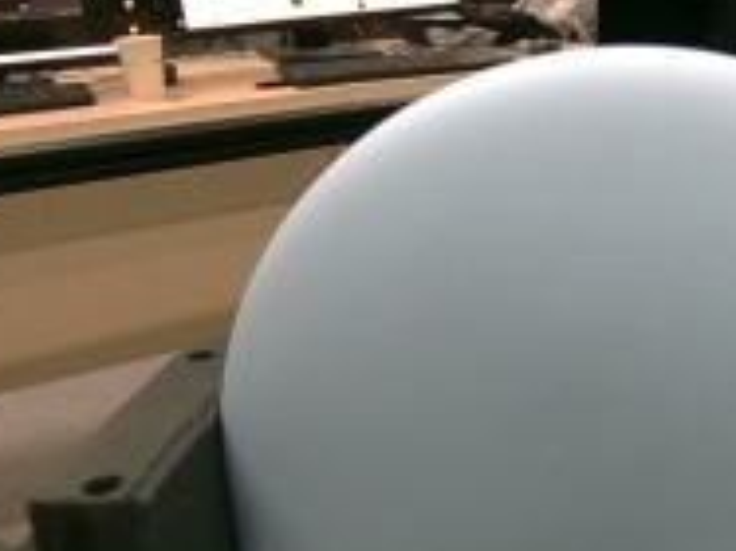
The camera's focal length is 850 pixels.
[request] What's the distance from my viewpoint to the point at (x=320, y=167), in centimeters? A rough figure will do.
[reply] Somewhere near 165 cm.
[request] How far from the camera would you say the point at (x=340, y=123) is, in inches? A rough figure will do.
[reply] Approximately 43 in.
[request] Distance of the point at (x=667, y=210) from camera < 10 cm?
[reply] Yes.
